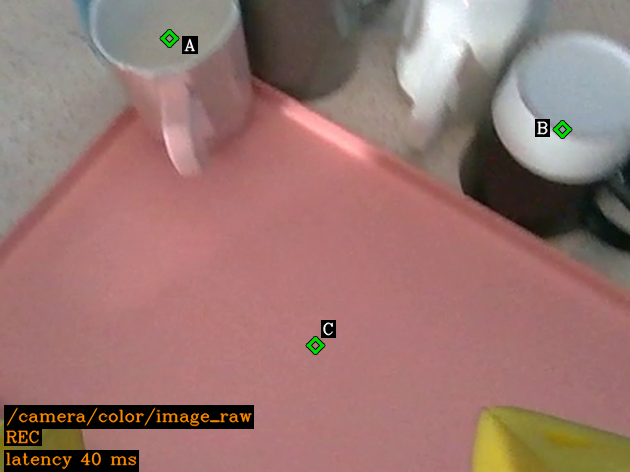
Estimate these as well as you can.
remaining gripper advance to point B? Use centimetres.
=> 22.8
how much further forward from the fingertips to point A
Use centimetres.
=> 28.7
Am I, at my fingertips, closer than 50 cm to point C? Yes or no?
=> Yes
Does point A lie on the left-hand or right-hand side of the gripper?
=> left
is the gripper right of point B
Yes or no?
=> No
